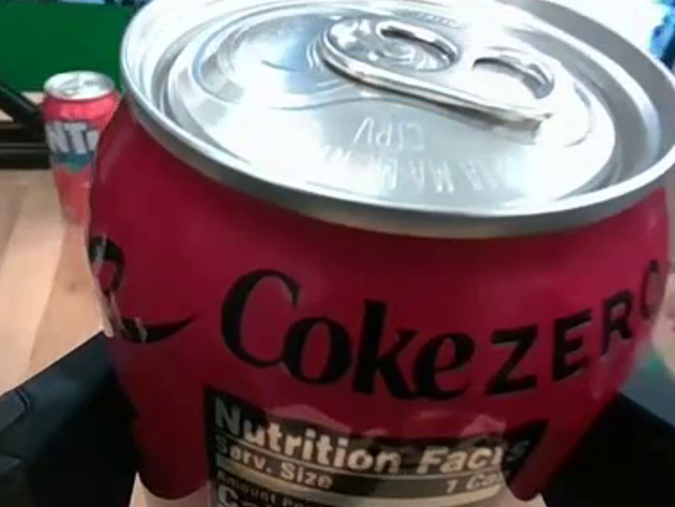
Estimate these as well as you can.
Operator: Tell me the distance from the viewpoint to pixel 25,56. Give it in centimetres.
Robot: 137.1cm
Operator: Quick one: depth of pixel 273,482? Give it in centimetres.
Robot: 6.7cm
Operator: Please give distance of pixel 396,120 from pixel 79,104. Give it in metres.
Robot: 0.450m
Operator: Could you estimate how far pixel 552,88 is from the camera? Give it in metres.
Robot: 0.072m
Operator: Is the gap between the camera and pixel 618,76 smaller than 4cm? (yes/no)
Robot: no
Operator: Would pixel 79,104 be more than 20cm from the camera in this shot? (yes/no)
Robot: yes
